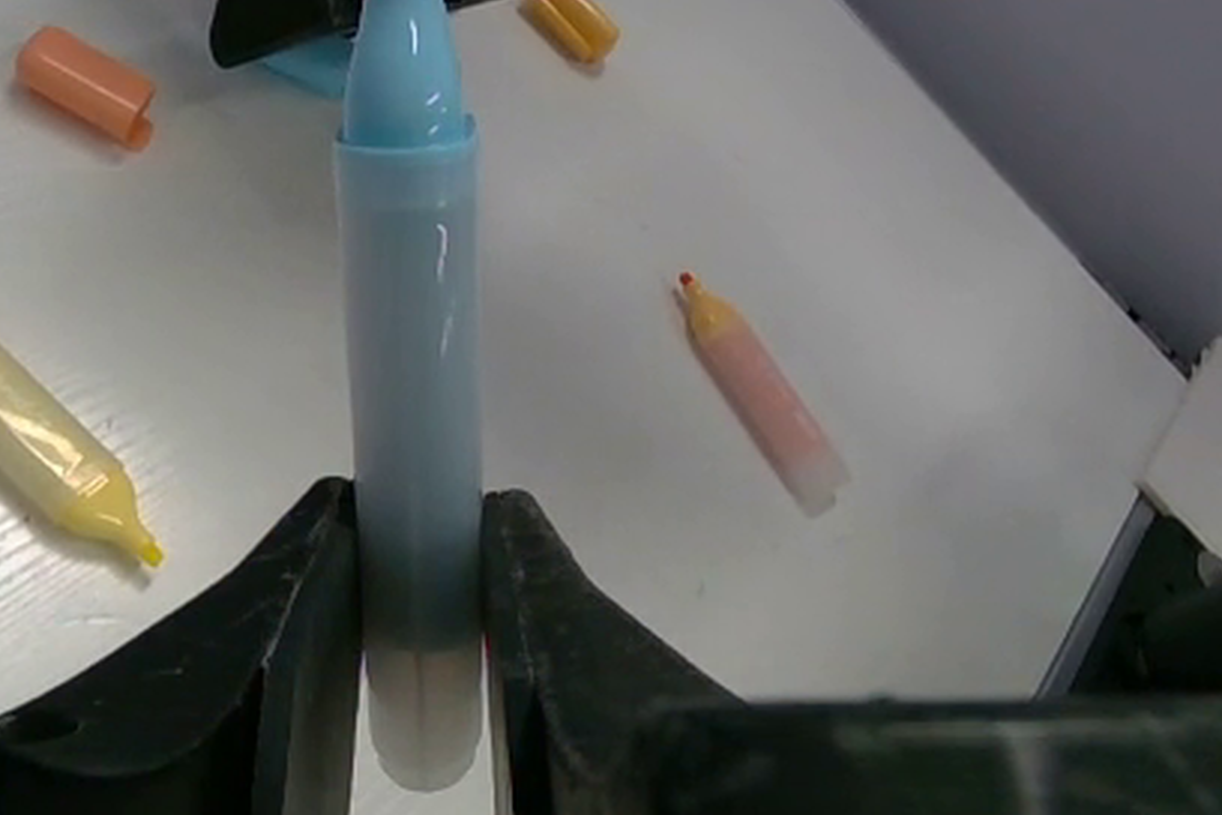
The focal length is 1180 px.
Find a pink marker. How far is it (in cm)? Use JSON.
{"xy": [738, 361], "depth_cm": 45.5}
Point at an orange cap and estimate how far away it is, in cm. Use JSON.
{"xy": [91, 85], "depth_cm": 36.3}
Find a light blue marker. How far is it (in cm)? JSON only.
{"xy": [405, 154], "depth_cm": 11.1}
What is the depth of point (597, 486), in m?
0.40
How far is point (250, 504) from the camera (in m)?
0.33
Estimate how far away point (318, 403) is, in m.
0.36
